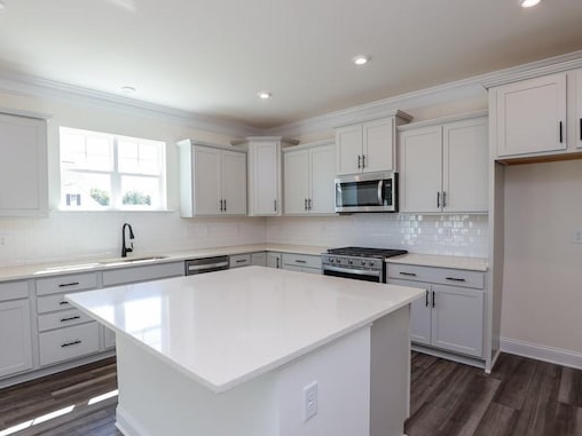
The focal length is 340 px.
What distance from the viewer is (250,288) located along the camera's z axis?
6.91 feet

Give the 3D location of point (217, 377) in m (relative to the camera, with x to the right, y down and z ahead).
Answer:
(-0.21, 0.45, 0.95)

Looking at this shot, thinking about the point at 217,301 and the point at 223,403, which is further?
the point at 217,301

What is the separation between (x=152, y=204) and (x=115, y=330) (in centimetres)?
310

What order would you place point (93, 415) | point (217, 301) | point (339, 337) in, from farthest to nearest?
1. point (93, 415)
2. point (217, 301)
3. point (339, 337)

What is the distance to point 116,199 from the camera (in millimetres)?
3843

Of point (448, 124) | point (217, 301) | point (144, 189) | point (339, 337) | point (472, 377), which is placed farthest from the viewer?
point (144, 189)

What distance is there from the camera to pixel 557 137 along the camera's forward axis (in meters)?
2.75

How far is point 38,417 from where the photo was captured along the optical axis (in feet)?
7.33

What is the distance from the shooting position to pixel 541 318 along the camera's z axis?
3281 millimetres

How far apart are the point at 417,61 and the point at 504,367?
280cm

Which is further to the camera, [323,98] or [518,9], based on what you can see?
[323,98]

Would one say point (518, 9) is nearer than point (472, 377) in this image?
Yes

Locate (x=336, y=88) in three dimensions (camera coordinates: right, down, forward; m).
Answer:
(0.47, -1.38, 3.72)

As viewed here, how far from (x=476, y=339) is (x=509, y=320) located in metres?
0.65

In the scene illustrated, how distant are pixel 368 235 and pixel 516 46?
2.35 metres

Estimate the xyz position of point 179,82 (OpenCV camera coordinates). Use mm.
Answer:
(-1128, -1352, 3387)

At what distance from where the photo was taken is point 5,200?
2797mm

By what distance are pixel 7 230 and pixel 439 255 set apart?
14.1 ft

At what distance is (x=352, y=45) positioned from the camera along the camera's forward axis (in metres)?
2.74

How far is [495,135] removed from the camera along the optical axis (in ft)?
9.89

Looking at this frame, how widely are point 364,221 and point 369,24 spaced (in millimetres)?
2438

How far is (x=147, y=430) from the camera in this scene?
6.25 ft
